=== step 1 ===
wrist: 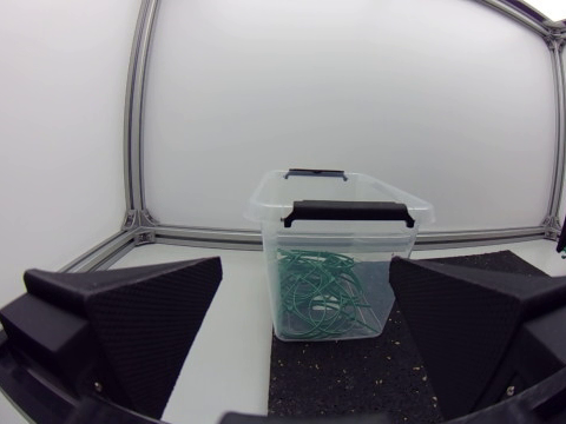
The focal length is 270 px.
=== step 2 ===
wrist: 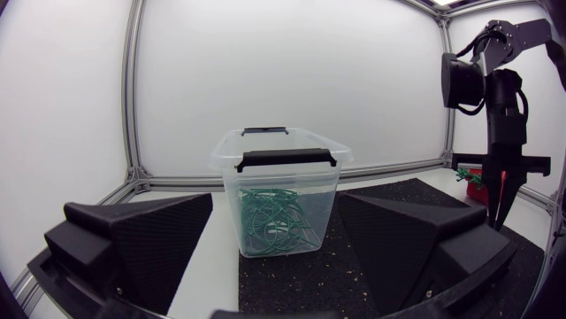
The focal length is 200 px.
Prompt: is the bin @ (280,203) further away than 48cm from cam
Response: No

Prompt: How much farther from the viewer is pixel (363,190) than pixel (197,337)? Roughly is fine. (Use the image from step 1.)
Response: Approx. 14cm

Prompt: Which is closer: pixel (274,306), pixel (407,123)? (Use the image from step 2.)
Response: Pixel (274,306)

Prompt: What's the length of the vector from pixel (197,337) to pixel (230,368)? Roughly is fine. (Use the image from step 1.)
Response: Approx. 7cm

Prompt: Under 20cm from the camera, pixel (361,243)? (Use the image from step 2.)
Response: Yes

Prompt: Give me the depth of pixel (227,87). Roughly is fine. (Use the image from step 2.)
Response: Approx. 59cm

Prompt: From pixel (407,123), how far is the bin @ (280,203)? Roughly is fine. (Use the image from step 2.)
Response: Approx. 71cm

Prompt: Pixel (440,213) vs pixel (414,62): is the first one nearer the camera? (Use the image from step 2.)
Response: Yes

